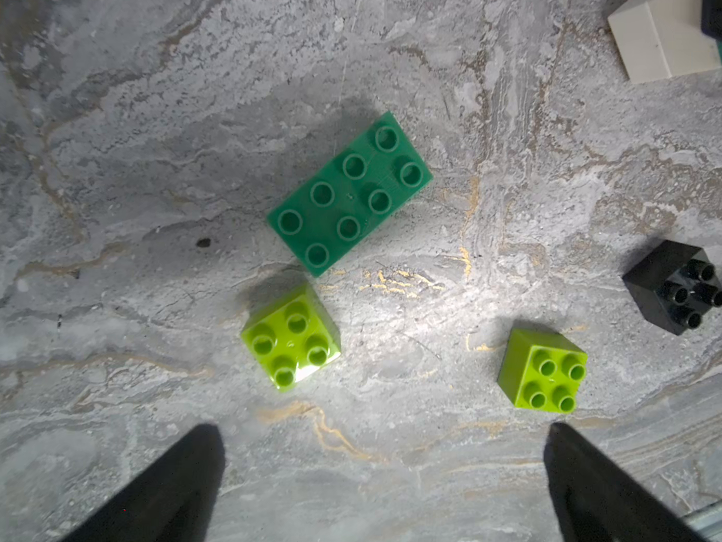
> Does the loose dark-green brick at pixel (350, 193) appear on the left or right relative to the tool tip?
Left.
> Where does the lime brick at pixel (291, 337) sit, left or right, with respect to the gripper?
Left.
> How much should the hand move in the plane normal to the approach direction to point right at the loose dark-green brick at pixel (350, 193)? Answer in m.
Left 0.013 m / up 0.045 m.
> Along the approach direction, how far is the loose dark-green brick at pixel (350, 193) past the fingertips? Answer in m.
0.069 m.
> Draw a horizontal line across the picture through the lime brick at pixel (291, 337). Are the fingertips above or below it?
Below.
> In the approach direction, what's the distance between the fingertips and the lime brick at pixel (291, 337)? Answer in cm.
5.2 cm.
